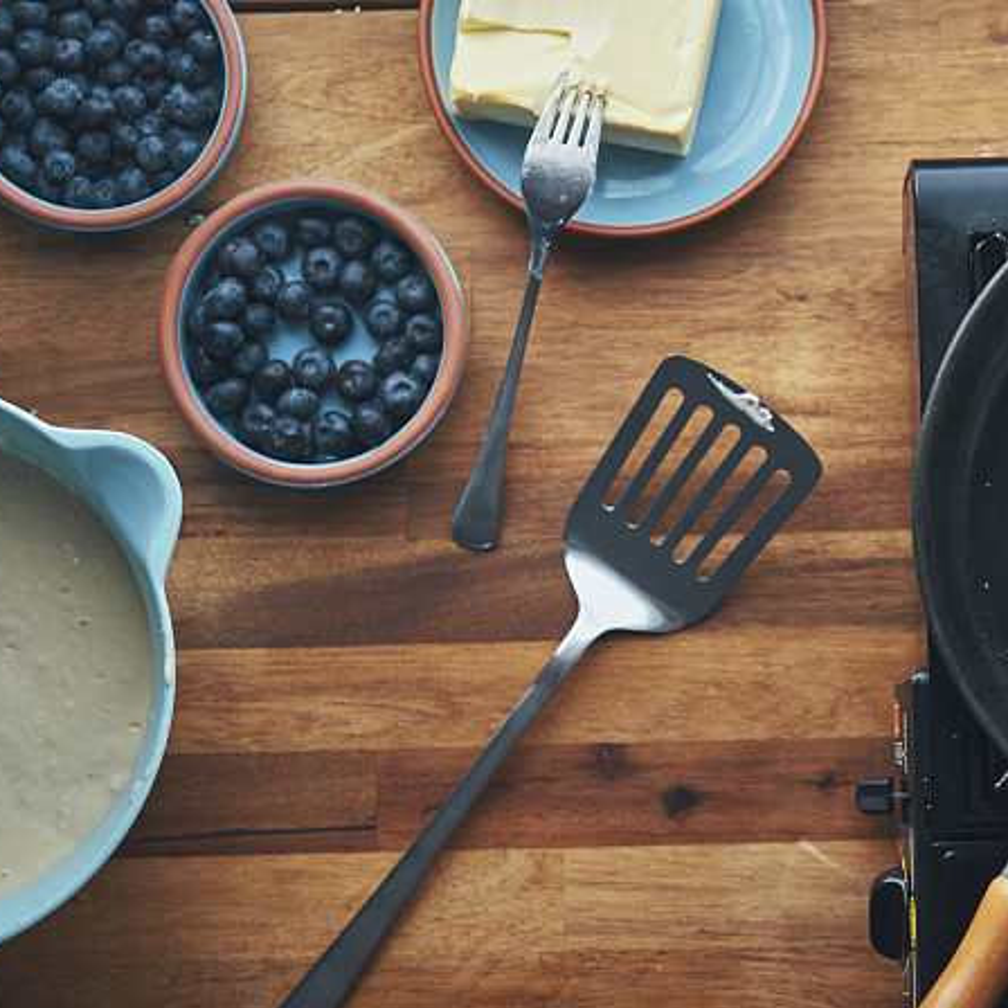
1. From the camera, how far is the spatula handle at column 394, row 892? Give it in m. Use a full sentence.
The distance from the camera to the spatula handle at column 394, row 892 is 0.681 m.
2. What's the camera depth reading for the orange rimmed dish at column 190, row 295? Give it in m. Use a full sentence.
Along the camera's viewing axis, the orange rimmed dish at column 190, row 295 is 0.671 m out.
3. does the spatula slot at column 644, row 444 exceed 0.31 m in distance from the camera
Yes.
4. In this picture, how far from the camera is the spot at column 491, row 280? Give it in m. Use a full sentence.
From the lens, the spot at column 491, row 280 is about 0.702 m away.
